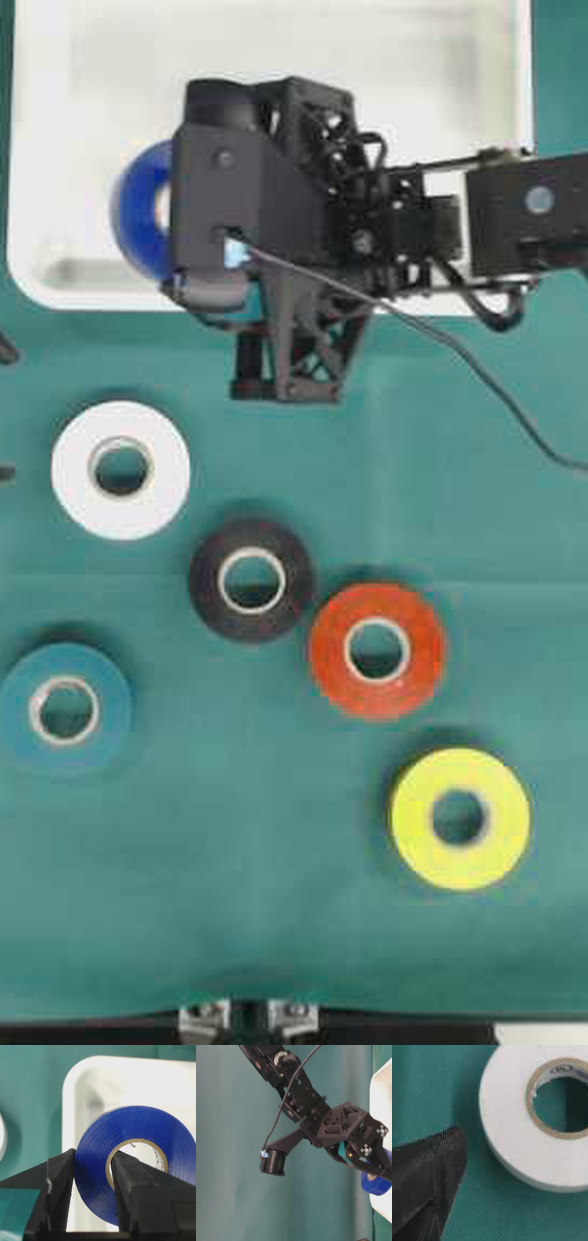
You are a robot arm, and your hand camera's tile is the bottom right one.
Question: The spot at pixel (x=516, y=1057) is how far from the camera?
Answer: Somewhere near 272 mm.

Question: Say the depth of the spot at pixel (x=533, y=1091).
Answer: 271 mm, roughly.

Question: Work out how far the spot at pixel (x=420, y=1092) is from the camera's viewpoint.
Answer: Approximately 287 mm.

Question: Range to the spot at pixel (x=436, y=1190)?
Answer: Estimated at 147 mm.

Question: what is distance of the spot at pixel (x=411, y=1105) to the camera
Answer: Around 286 mm.

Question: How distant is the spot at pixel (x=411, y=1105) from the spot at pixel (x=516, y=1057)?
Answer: I'd say 51 mm.

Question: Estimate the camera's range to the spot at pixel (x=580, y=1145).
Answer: Roughly 262 mm from the viewpoint.

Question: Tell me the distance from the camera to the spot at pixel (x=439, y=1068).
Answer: Around 290 mm.

